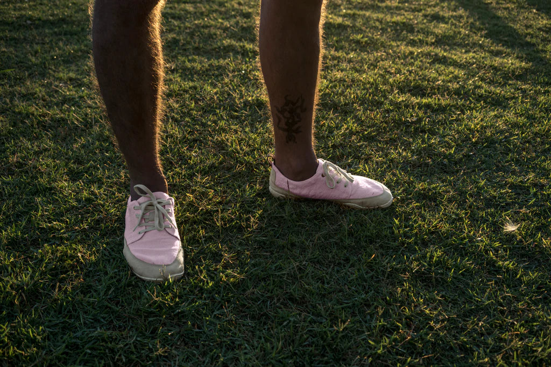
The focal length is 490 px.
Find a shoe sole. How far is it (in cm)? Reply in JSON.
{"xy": [344, 202], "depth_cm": 111.0}
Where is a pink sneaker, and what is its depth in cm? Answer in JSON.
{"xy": [332, 187], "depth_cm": 109.4}
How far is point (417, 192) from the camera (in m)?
1.18
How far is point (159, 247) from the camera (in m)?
0.96
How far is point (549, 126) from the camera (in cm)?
145.9
